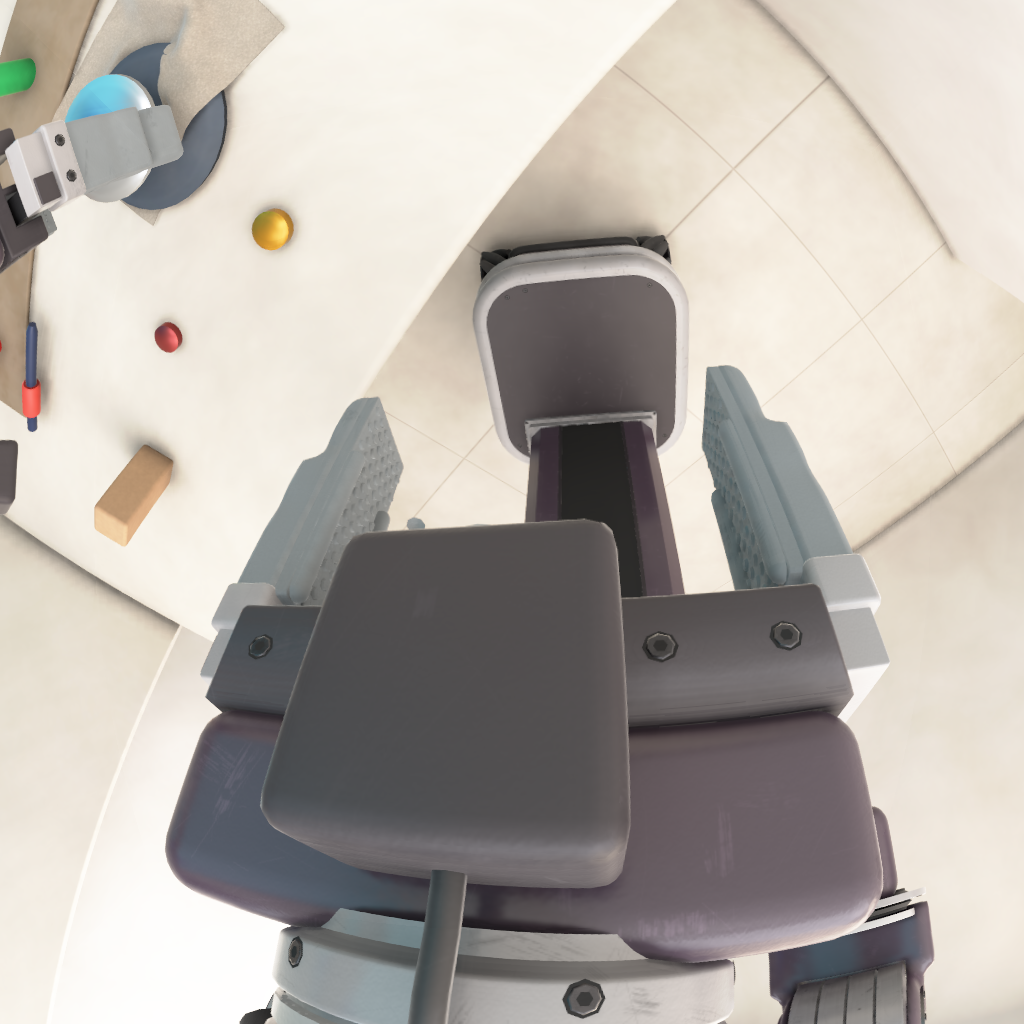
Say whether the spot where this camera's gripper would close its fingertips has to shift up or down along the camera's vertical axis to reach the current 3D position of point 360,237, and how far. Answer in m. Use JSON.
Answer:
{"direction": "up", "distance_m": 0.200}

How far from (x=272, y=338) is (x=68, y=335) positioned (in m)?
0.295

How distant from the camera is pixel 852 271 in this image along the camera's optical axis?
0.976 metres

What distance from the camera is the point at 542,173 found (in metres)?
0.930

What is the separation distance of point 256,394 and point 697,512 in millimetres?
1323

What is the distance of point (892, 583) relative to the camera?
55.18 inches

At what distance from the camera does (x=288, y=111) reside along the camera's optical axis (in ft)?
1.021

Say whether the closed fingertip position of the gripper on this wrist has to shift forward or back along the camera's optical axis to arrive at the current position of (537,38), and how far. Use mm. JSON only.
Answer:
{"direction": "forward", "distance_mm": 117}

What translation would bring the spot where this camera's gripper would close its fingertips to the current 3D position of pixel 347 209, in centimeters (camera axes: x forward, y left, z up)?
(21.7, 14.4, 21.9)

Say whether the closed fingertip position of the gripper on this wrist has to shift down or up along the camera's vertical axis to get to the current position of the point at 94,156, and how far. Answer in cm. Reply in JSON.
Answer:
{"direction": "up", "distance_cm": 10.1}

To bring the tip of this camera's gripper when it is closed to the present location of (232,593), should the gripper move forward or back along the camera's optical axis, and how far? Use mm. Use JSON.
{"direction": "back", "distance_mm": 57}

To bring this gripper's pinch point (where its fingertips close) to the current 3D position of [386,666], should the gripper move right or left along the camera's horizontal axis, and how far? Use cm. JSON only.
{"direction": "left", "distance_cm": 2.1}

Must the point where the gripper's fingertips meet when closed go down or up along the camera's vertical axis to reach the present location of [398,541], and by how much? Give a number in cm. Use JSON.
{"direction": "down", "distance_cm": 3.1}

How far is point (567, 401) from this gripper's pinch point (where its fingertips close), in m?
0.900

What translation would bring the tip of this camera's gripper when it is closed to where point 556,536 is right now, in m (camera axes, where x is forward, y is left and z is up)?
(-0.101, 0.005, -0.030)

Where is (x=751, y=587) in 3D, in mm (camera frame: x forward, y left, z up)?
(109, -53, -17)

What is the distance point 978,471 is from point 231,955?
241.3 centimetres

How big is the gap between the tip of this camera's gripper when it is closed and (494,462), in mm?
1314

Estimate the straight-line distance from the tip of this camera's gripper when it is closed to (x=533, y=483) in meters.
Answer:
0.791

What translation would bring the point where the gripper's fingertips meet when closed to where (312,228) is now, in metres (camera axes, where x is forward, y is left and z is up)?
(0.228, 0.178, 0.211)
